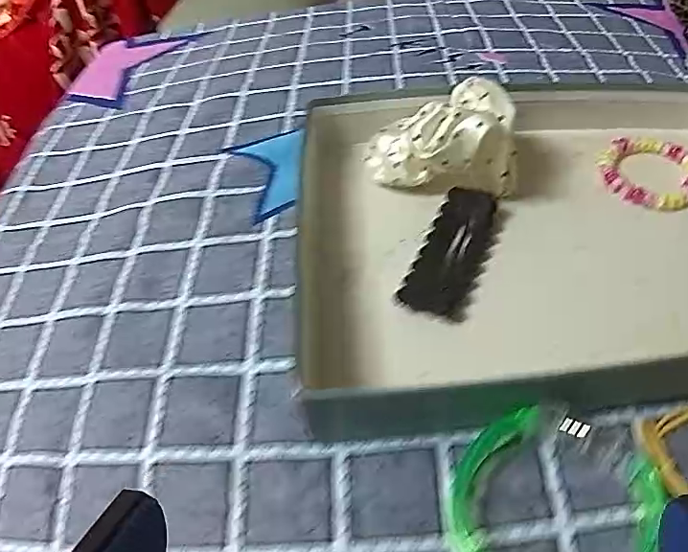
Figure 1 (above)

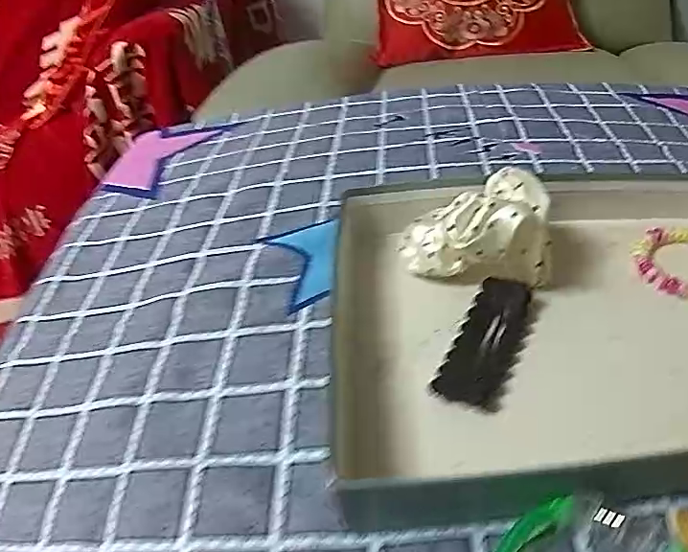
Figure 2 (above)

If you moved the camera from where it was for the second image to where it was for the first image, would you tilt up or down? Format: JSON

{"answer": "down"}

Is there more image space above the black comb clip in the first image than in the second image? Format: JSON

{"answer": "no"}

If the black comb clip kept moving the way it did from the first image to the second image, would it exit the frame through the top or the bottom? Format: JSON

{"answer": "the bottom"}

